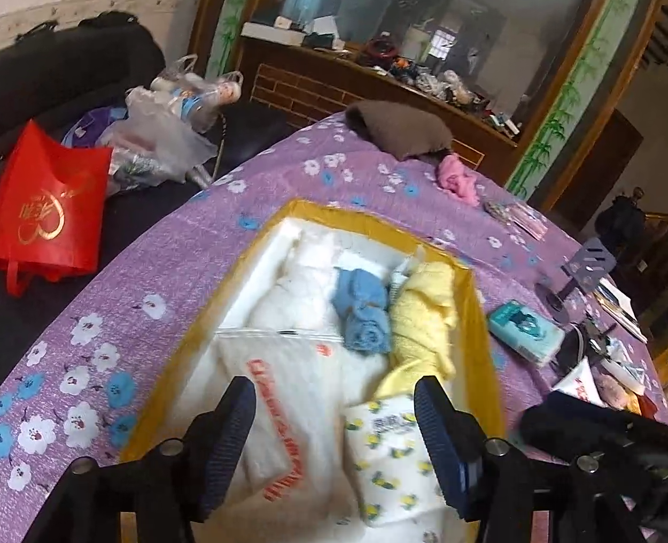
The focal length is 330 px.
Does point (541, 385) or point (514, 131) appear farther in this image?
point (514, 131)

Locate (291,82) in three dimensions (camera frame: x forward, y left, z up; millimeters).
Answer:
(1154, 167, 756)

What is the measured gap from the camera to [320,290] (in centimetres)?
22.1

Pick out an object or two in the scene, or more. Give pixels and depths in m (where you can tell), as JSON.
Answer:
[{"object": "red bag", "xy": [43, 203]}, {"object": "blue rolled towel", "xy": [364, 310], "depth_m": 0.222}, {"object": "teal tissue pack", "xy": [525, 329], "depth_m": 0.288}, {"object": "brown cushion", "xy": [399, 128], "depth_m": 0.559}, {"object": "yellow towel", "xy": [425, 316], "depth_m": 0.223}, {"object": "white cloth", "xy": [292, 293], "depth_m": 0.214}]

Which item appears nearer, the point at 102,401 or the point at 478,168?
the point at 102,401

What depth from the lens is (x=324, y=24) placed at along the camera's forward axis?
3.365 ft

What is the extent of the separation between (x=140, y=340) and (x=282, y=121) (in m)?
1.209

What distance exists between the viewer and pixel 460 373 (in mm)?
233

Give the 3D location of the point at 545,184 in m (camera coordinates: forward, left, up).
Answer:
(1.239, -0.954, 0.412)

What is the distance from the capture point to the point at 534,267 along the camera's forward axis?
18.99 inches

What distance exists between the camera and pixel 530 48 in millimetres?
971

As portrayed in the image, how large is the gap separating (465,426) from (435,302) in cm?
15.4

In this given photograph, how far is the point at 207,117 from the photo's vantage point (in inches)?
37.93

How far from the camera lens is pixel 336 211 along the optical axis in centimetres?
29.7

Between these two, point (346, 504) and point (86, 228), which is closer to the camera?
point (346, 504)

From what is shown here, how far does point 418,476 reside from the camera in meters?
0.150

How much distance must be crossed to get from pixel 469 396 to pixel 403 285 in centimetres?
9.6

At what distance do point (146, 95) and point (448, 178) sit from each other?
33.46 inches
